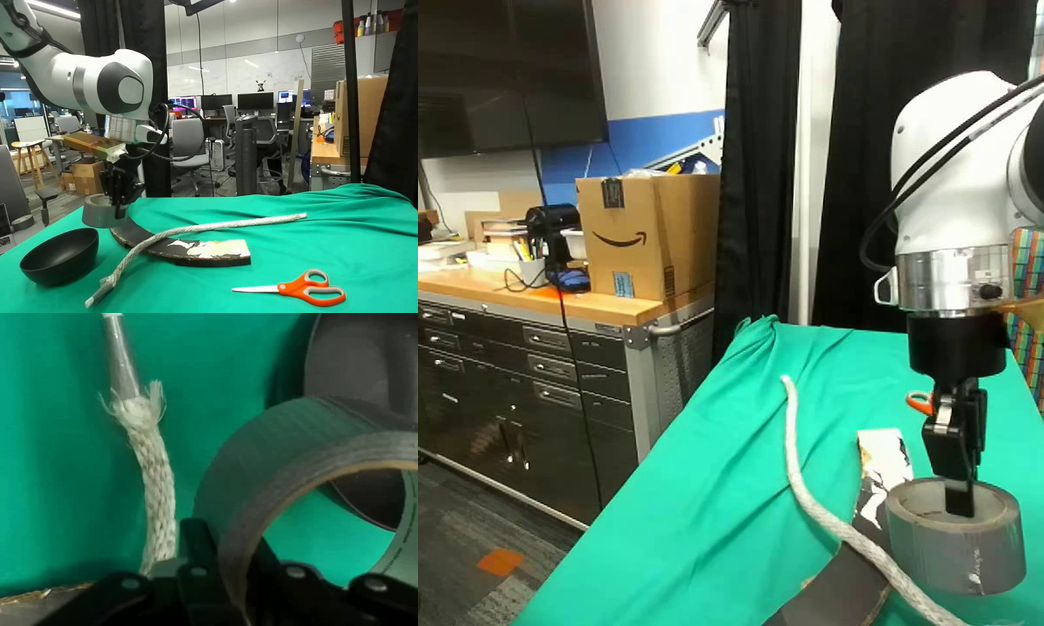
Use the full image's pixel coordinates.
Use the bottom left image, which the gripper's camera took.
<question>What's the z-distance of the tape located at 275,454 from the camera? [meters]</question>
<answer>Roughly 0.141 meters</answer>
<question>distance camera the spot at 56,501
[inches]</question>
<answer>Roughly 11.5 inches</answer>
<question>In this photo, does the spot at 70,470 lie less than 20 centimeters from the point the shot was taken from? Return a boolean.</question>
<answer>False</answer>
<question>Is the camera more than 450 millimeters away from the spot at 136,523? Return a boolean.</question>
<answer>False</answer>
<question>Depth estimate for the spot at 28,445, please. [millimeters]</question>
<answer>Roughly 284 millimeters</answer>
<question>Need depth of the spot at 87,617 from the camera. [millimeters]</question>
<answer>Roughly 102 millimeters</answer>
